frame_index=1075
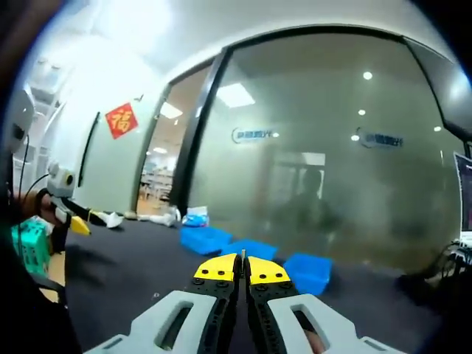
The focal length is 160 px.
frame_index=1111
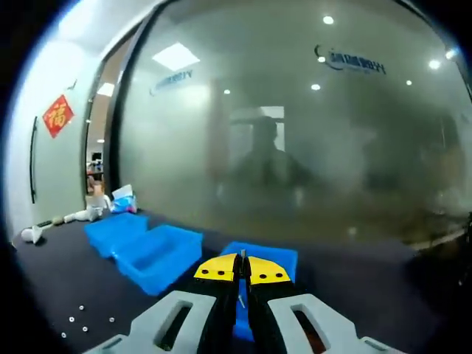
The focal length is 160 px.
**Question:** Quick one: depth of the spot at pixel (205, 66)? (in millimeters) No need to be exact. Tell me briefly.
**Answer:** Maybe 415 mm.

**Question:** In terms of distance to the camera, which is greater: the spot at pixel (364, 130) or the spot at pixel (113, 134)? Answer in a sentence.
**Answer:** The spot at pixel (113, 134) is farther.

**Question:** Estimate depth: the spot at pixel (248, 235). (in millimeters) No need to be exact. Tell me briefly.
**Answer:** Depth: 416 mm.

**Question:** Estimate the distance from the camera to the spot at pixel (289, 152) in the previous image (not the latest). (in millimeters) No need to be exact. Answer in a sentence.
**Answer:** Its depth is about 678 mm.

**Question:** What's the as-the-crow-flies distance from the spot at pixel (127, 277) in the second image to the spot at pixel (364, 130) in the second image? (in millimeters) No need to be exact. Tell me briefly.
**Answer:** roughly 614 mm

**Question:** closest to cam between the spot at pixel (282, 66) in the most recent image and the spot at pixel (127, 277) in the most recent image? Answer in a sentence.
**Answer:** The spot at pixel (127, 277) in the most recent image sits closer.

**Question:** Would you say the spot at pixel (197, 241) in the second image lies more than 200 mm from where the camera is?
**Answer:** yes

